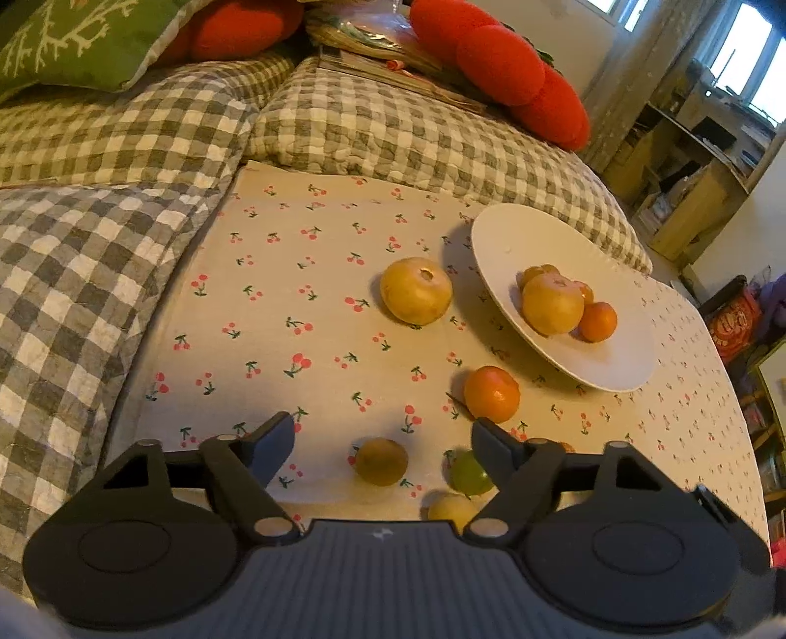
Prompt: Could you tell me the width of the brownish fruit located at (381, 462)? Roughly is fine.
Response: Somewhere near 3 centimeters.

Prompt: Estimate the true distance between the brownish fruit located at (381, 462) and the mandarin located at (491, 393). Roughly is fine.
Response: Just about 8 centimeters.

Prompt: distance from camera to the brownish fruit located at (381, 462)? Roughly is fine.
Response: The camera is 18 centimeters from the brownish fruit located at (381, 462).

